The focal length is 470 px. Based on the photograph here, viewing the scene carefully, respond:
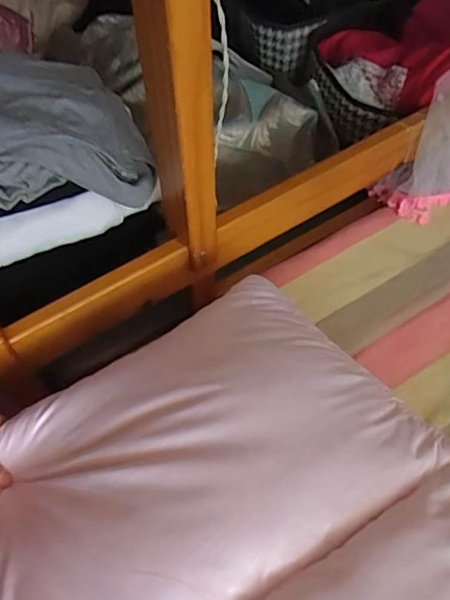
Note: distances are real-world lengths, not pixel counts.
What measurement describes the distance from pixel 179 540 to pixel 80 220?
0.45 metres

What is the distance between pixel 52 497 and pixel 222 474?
169mm

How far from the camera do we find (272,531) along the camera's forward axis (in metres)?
0.35

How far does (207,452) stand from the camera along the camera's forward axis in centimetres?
39.7

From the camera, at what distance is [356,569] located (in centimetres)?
33.5

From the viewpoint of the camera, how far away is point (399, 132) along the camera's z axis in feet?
2.49

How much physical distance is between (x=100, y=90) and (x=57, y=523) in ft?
1.87

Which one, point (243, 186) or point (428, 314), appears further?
point (243, 186)

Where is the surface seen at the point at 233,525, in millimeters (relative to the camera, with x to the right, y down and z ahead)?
(7, 180, 354)

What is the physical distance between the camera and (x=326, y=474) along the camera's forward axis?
385mm

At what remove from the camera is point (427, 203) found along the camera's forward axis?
807 mm

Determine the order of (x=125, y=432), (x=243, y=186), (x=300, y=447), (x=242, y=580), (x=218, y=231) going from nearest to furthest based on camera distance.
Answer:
1. (x=242, y=580)
2. (x=300, y=447)
3. (x=125, y=432)
4. (x=218, y=231)
5. (x=243, y=186)

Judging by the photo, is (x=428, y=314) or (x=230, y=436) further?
(x=428, y=314)

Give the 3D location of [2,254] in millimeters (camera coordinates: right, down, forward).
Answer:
(-295, -58, 618)

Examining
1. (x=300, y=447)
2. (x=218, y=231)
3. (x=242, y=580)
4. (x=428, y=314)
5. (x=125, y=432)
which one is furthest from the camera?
(x=428, y=314)

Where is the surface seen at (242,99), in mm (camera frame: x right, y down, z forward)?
(28, -346, 881)

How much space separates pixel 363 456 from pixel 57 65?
2.105 feet

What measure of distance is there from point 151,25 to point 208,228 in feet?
0.77

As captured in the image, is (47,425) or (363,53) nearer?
(47,425)

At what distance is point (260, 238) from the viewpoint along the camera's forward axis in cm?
72.7

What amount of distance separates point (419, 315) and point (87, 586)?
59.6 cm

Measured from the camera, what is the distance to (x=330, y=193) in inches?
29.94

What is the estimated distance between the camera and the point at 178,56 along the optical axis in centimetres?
43.6
